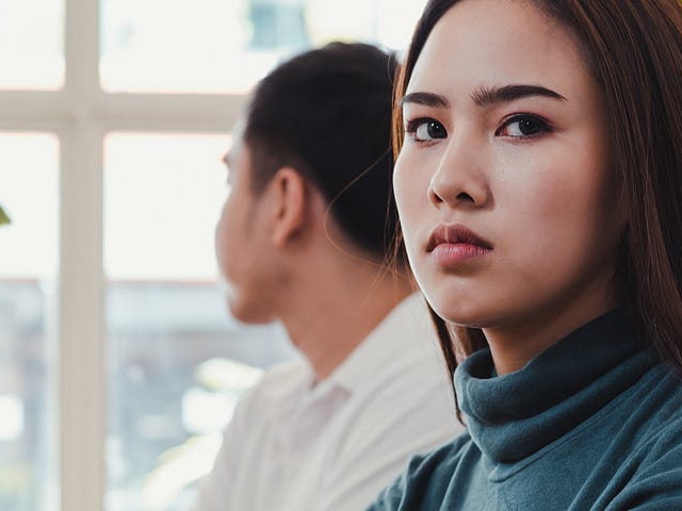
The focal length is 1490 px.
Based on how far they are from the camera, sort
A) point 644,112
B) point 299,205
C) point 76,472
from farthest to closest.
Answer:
point 76,472 > point 299,205 > point 644,112

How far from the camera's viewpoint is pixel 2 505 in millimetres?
3124

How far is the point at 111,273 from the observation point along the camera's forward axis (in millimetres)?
3173

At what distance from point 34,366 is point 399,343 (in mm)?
1549

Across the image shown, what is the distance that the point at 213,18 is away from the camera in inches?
129

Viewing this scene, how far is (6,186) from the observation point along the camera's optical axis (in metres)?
3.15

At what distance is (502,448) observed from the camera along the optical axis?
0.93 meters

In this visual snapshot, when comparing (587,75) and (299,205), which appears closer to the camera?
(587,75)

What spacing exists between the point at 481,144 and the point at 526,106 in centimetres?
3

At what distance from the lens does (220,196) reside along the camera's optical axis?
325 cm

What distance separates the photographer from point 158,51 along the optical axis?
323cm

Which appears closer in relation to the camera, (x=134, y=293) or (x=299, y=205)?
(x=299, y=205)

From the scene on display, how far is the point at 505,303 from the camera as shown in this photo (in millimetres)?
892

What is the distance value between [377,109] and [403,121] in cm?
89

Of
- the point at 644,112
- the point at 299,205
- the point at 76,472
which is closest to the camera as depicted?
the point at 644,112

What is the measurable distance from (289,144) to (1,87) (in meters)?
1.34

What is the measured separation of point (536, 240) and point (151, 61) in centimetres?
243

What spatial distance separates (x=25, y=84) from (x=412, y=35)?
225 cm

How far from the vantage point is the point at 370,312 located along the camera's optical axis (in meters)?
1.90

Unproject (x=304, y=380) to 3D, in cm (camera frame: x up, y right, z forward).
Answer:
(-17, -5, 206)

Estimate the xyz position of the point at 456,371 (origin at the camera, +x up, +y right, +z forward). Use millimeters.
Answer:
(-79, 78, 1034)

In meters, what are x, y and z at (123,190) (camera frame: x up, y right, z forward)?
(0.14, -0.47, 3.18)

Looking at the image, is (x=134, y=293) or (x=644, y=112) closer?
(x=644, y=112)
